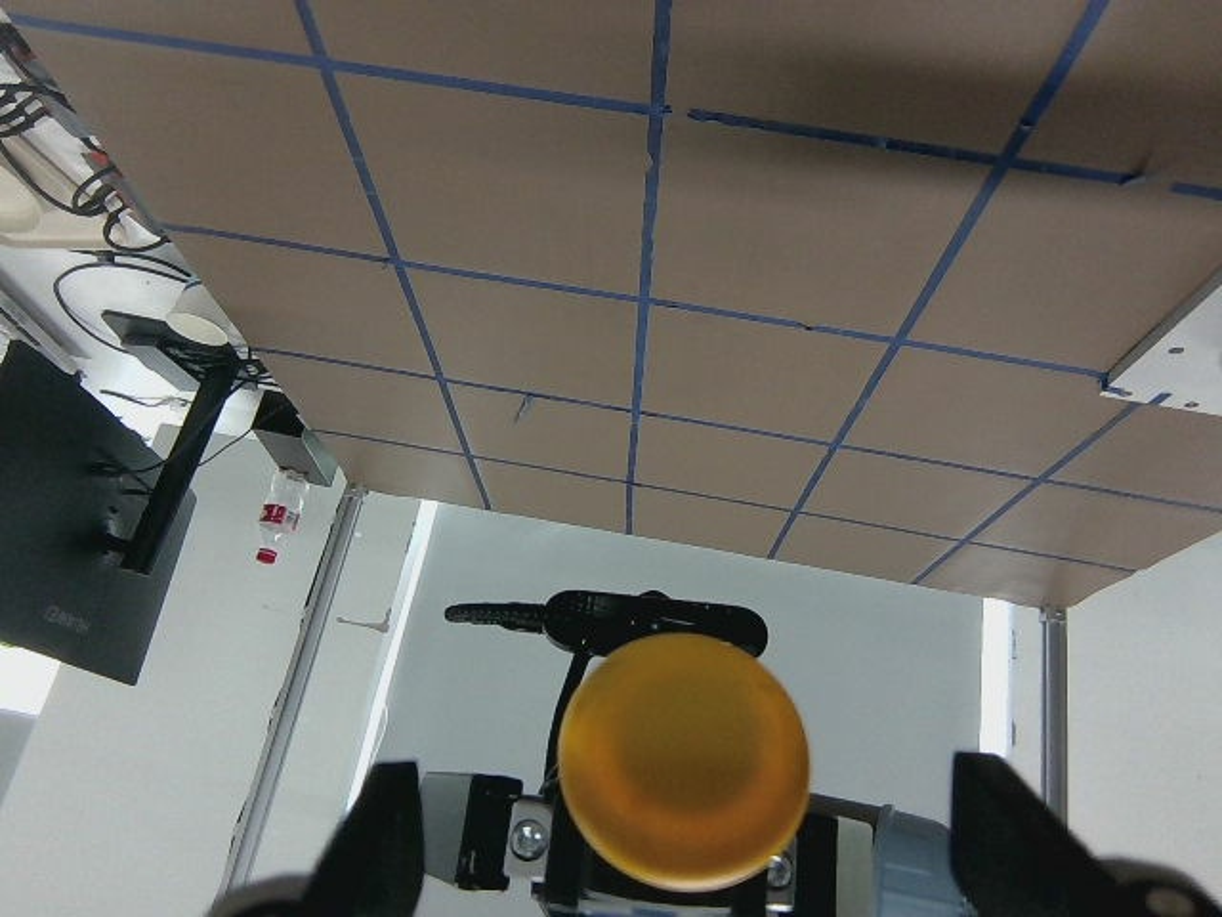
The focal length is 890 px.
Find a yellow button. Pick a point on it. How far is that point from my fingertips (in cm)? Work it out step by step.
Where the fingertips would meet: pixel (680, 778), depth ~ 16.0 cm
Yellow button: pixel (684, 759), depth ~ 22.4 cm
Ahead = object depth - fingertip depth = 22.4 - 16.0 = 6.4 cm
Right of the fingertips ~ 0.6 cm
Down from the fingertips ~ 1.8 cm
Distance = sqrt(ahead**2 + right**2 + down**2) = sqrt(6.4**2 + 0.6**2 + 1.8**2) = 6.7 cm
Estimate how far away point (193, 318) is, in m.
1.057
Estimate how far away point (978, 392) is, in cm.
89.0
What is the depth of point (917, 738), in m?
1.818
